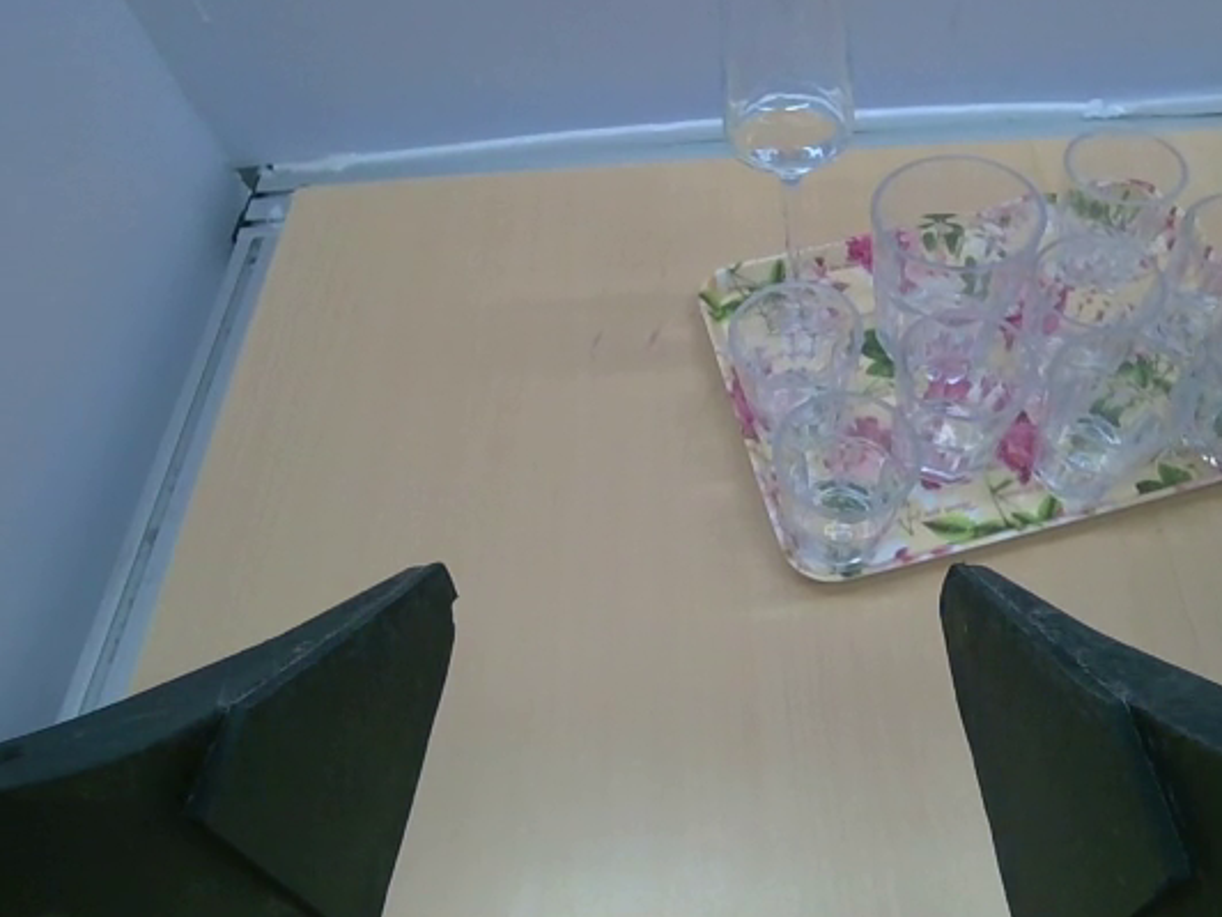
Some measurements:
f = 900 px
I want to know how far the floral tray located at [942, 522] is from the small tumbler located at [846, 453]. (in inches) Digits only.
2.4
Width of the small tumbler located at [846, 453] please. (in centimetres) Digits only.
7.5
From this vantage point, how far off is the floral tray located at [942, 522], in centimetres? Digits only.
44.5
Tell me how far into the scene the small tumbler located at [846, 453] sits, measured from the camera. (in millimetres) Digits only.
466
